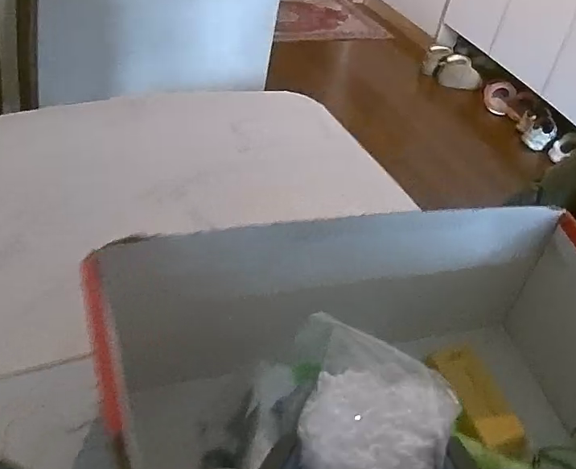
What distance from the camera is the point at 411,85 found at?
2.356m

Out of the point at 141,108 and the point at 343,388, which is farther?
the point at 141,108

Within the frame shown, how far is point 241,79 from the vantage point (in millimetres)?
1407

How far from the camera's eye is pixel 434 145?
204.3 cm

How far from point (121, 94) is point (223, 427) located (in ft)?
3.628

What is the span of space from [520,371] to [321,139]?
0.282 metres

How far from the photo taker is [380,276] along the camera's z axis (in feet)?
1.095

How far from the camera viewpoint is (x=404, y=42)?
2.656 m

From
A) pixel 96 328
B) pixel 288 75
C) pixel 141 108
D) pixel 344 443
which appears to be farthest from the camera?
pixel 288 75

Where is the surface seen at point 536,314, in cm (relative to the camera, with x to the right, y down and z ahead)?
(16.4, 5.1, 37.2)

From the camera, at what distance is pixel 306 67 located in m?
2.336

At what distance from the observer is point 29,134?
1.634 ft

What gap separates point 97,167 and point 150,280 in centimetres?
22.8

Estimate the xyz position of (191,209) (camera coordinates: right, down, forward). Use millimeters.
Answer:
(-74, -20, 454)

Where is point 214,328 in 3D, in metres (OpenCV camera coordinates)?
(-0.040, 0.049, 0.316)

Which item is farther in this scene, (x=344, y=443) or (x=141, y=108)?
(x=141, y=108)

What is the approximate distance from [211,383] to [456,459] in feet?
0.768

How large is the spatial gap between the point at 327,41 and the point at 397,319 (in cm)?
236.5

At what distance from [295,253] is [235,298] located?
0.039 m

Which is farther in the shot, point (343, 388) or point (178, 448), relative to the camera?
point (178, 448)

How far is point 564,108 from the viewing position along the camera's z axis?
6.500 ft

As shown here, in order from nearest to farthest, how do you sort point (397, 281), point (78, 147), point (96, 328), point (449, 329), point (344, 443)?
point (344, 443) → point (96, 328) → point (397, 281) → point (449, 329) → point (78, 147)

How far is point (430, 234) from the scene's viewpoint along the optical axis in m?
0.323
